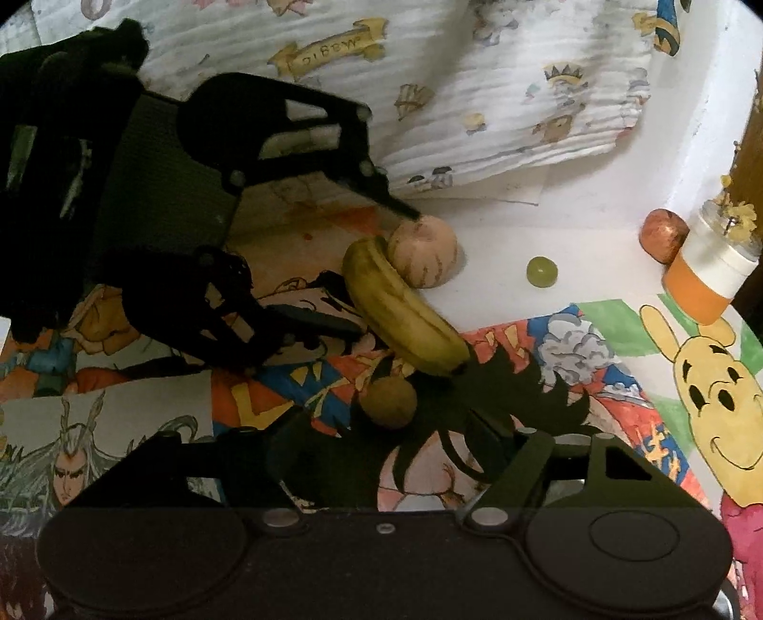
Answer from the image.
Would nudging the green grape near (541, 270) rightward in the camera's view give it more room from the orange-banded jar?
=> No.
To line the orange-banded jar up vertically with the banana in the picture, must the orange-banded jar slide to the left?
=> Yes.
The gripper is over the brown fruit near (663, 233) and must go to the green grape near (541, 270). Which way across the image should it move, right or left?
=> Left.
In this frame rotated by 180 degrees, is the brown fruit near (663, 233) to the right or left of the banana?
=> Left.
